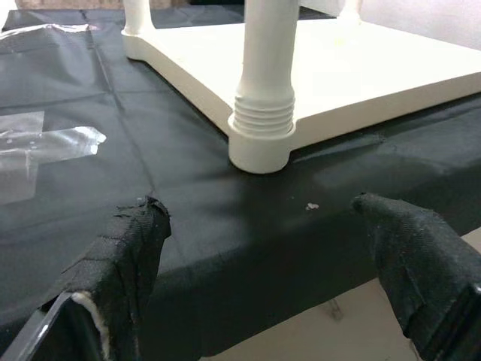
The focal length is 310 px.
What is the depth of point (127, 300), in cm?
7.2
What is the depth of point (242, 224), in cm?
21.9
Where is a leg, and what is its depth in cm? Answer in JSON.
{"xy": [261, 124], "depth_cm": 24.1}
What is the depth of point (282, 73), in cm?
22.3
